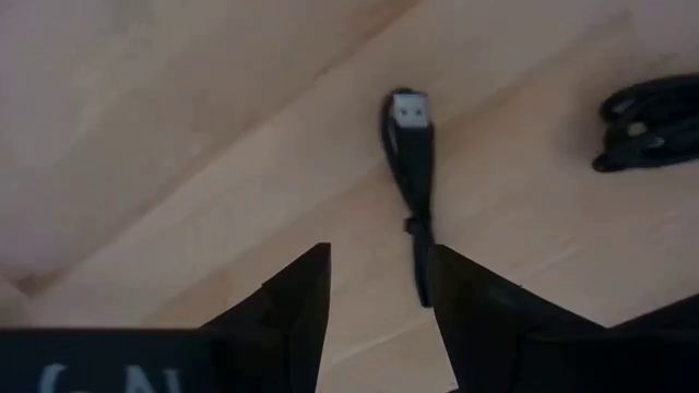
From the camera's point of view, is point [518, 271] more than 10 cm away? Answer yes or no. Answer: yes
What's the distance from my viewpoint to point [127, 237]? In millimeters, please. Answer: 211 mm
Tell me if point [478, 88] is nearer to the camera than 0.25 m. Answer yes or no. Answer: yes
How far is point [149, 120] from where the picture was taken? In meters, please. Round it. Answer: 0.18 m
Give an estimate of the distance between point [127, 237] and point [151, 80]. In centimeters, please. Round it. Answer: 10 cm
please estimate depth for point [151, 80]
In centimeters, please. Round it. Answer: 17 cm
